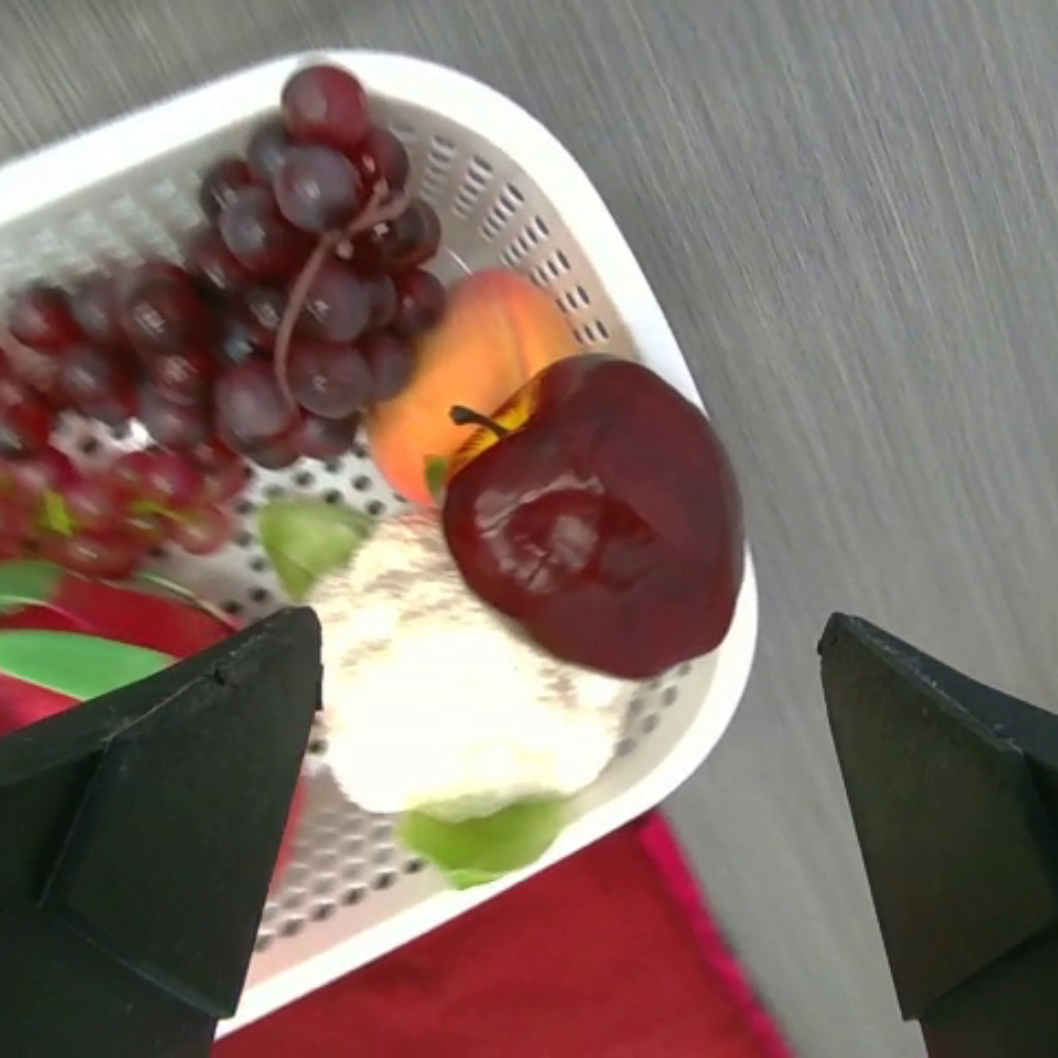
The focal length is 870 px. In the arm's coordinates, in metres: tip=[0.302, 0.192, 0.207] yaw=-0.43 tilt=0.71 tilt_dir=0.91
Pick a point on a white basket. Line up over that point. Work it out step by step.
White basket: pixel (102, 197)
Spot straight below the gripper: (525, 561)
Error right in the image ≈ -0.104 m
Error up in the image ≈ 0.089 m
Image right, in the arm's axes = (cos(yaw), sin(yaw)) = (cos(-0.43), sin(-0.43)) = (0.909, -0.417)
Image up, in the arm's axes = (-sin(yaw), cos(yaw)) = (0.417, 0.909)
Move = error right × image right + error up × image up = -0.104 × (0.909, -0.417) + 0.089 × (0.417, 0.909) = (-0.057, 0.124) m
New position = tip + move = (0.302, 0.192) + (-0.057, 0.124) = (0.245, 0.316) m
Distance to move = √((-0.057)² + 0.124²) = 0.136 m
Lined up to begin with (within 0.02 m)? 0.136 ≥ 0.02, so no
